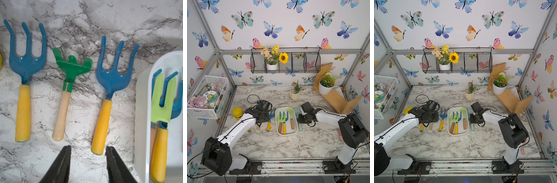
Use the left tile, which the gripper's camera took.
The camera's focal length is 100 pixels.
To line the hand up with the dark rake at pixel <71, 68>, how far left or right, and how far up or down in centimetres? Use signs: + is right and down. [-3.2, -3.7]
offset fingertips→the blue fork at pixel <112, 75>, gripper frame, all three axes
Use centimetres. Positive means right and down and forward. [5.1, -2.2, 14.0]
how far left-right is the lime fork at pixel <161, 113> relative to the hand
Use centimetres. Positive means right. 14.5
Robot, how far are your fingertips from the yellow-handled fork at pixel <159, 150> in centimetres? 17.9
